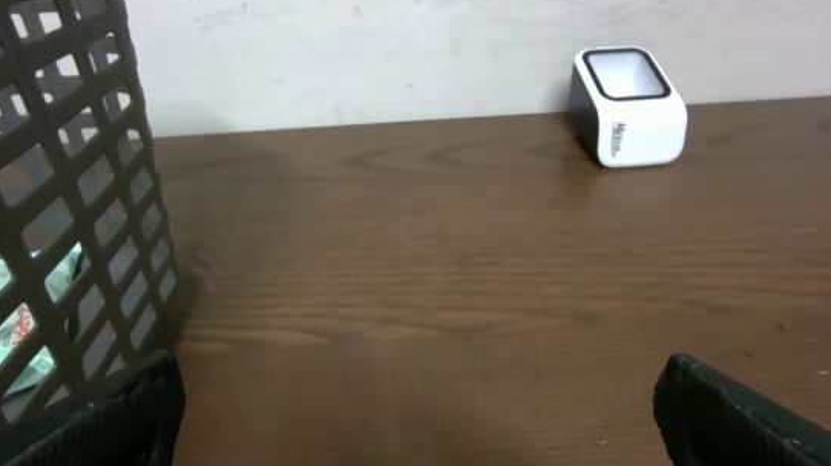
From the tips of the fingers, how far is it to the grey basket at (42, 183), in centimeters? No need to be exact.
approx. 17 centimeters

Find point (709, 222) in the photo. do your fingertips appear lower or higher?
lower

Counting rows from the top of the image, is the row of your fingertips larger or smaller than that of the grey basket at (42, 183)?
larger

